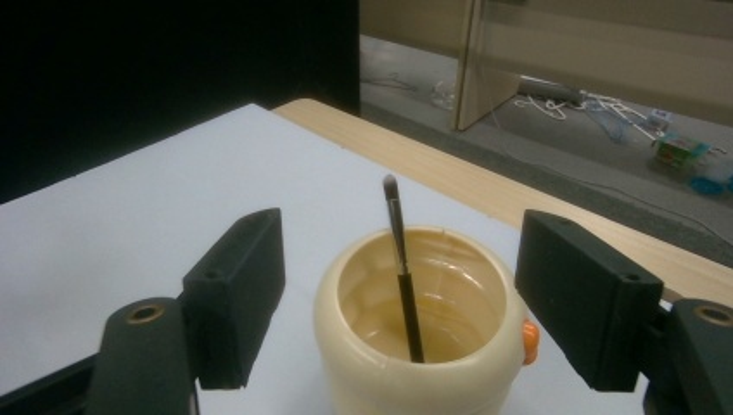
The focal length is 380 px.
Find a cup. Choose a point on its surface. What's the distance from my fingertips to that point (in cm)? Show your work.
Where the fingertips would meet: pixel (395, 236), depth ≈ 11.2 cm
Cup: pixel (472, 308), depth ≈ 22.1 cm
Forward = object depth − fingertip depth = 22.1 − 11.2 = 10.9 cm
Right of the fingertips ≈ 5.5 cm
Down from the fingertips ≈ 5.1 cm
Total distance = √(forward² + right² + down²) = √(10.9² + 5.5² + 5.1²) = 13.2 cm
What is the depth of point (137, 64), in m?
0.741
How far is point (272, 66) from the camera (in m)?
1.007
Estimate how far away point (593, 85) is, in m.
1.296
